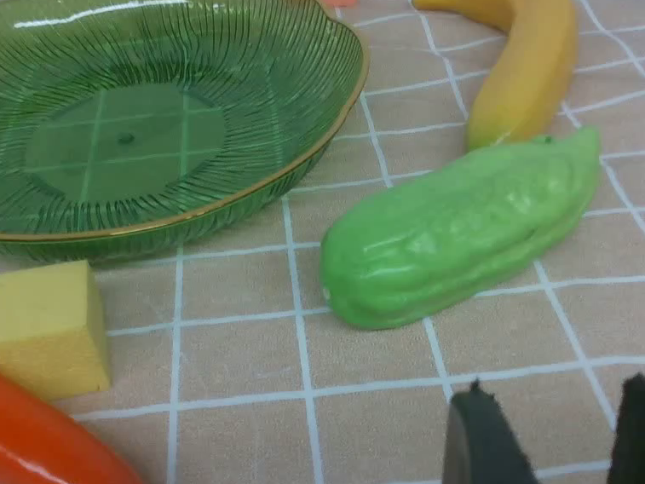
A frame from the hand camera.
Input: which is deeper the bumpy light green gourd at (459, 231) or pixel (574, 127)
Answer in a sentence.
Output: When the bumpy light green gourd at (459, 231) and pixel (574, 127) are compared by camera distance, the farther is pixel (574, 127).
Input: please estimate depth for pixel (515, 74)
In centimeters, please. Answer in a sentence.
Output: Seen from the camera, pixel (515, 74) lies at a depth of 37.4 cm.
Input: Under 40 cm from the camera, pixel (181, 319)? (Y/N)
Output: Y.
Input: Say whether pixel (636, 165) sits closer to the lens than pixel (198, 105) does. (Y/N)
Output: Y.
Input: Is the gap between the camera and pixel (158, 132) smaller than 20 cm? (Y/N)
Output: N.
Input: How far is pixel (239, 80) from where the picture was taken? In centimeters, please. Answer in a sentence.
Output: Pixel (239, 80) has a depth from the camera of 43.9 cm.
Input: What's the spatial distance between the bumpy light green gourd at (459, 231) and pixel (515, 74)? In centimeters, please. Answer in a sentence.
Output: As the crow flies, the bumpy light green gourd at (459, 231) to pixel (515, 74) is 13.2 cm.
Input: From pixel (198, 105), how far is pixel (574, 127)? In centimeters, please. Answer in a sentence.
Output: As the crow flies, pixel (198, 105) to pixel (574, 127) is 19.4 cm.
